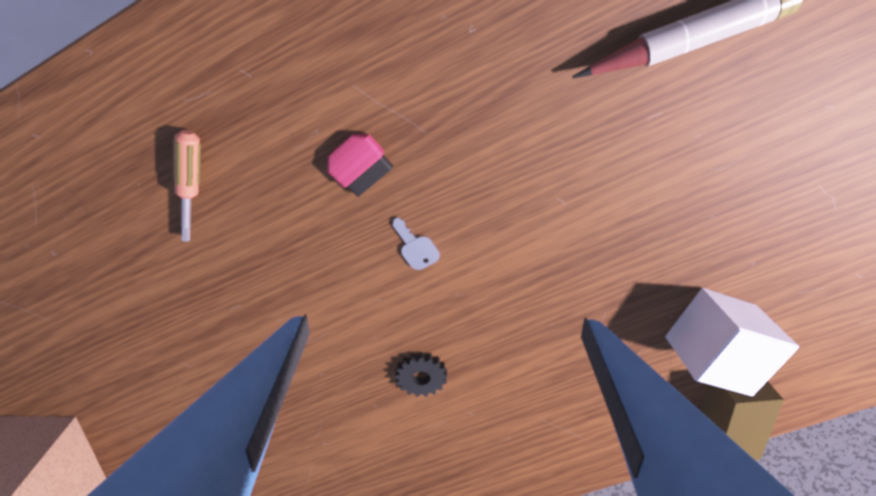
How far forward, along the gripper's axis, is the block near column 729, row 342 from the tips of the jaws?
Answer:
15.0 cm
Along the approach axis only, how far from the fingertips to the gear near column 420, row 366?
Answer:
18.0 cm
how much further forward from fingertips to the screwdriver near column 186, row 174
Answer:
17.0 cm
